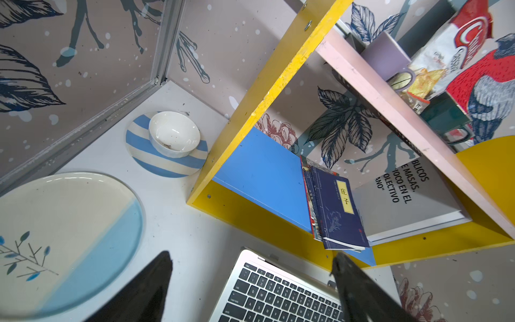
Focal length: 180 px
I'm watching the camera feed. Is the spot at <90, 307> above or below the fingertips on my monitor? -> Below
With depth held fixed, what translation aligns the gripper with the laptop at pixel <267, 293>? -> Right 0.023 meters and down 0.256 meters
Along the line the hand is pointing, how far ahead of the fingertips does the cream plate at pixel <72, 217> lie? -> 0.171 meters
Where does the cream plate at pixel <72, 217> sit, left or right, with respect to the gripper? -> Left
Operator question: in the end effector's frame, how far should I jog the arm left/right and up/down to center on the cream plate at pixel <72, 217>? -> Left 0.312 meters and down 0.138 meters
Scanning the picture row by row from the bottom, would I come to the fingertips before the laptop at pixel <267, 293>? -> No
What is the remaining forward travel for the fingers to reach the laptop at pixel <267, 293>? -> 0.121 meters
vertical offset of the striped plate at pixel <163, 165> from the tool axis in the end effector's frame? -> Down 0.132 meters
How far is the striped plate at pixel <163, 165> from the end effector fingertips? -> 0.419 meters
